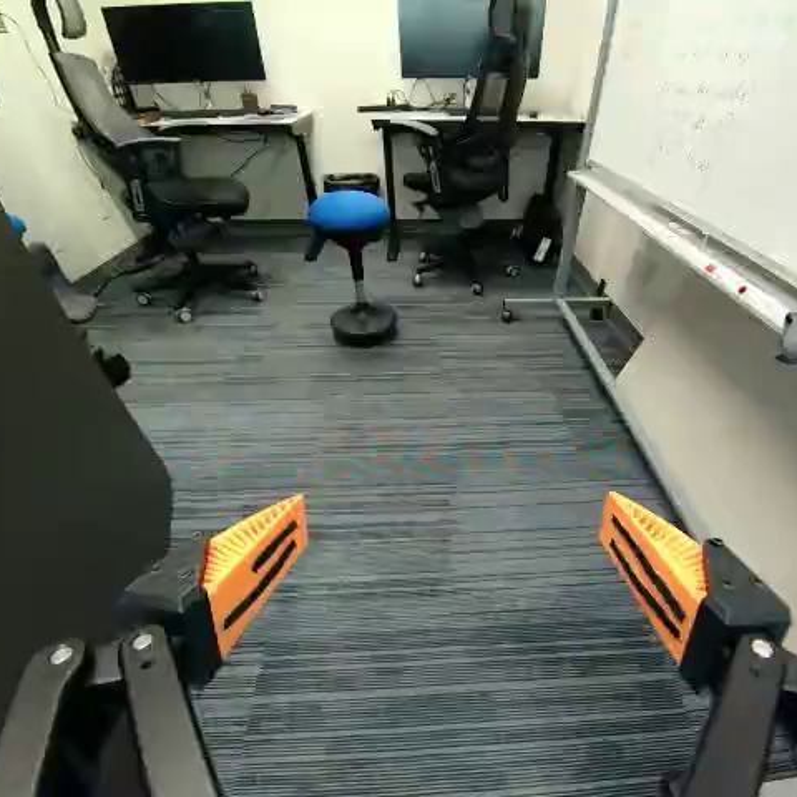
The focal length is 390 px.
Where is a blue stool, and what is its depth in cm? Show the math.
Pixel: (351, 220)
Edges: (347, 192), (359, 346)
Size in the image = sqrt((359 - 347)^2 + (346 - 192)^2) = 154 px
Physical size ≈ 61.7 cm
Distance from the camera = focal length * physical size / size in the image = 390 * 61.7 / 154 = 156.3 cm
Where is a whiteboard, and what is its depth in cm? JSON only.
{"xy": [792, 123], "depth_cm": 68.8}
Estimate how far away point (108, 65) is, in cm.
220.9
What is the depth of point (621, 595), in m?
1.000
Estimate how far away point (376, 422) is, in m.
1.462
